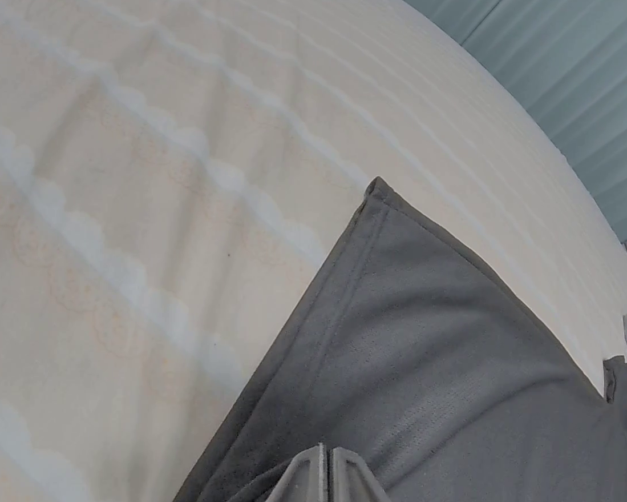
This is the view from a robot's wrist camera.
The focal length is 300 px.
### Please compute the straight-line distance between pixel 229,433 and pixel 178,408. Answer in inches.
0.9 inches

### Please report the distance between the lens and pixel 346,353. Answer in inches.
5.3 inches

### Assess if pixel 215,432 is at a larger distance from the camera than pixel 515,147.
No

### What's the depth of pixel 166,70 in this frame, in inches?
7.4 inches

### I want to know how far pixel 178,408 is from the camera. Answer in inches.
3.8 inches

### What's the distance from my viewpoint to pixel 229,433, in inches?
3.9 inches

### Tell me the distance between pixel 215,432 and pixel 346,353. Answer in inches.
2.7 inches

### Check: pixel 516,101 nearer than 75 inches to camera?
Yes

